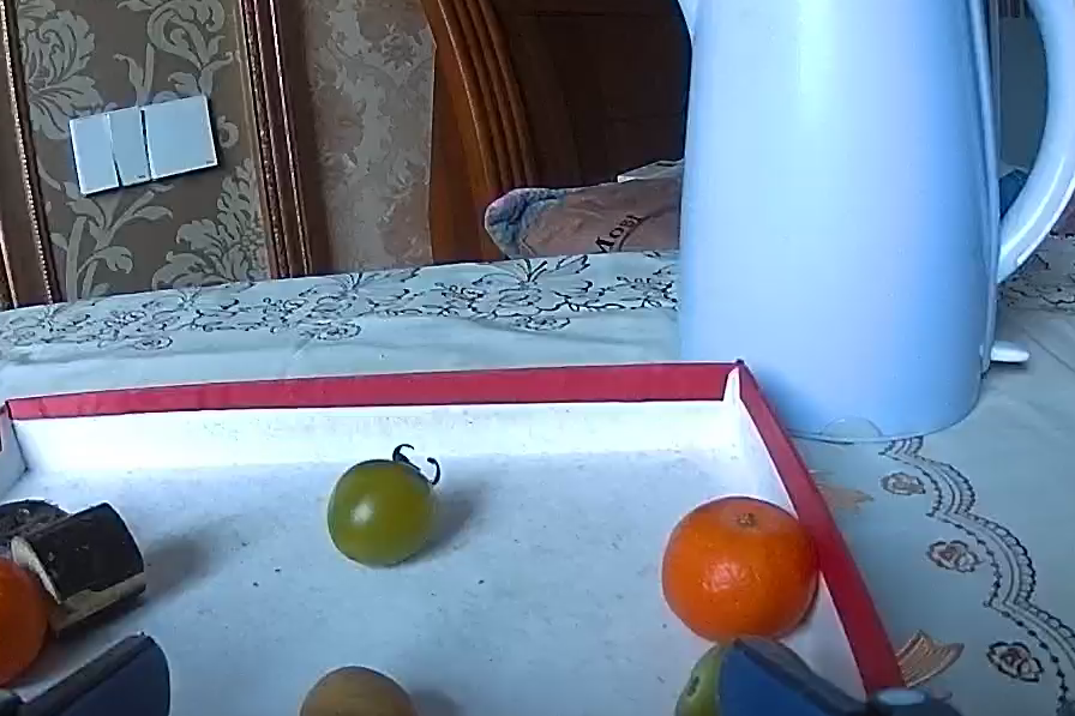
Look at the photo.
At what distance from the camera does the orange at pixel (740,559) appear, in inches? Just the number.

9

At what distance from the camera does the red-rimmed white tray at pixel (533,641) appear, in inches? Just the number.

10

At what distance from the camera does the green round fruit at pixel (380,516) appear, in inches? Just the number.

11

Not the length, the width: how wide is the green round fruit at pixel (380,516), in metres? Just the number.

0.03

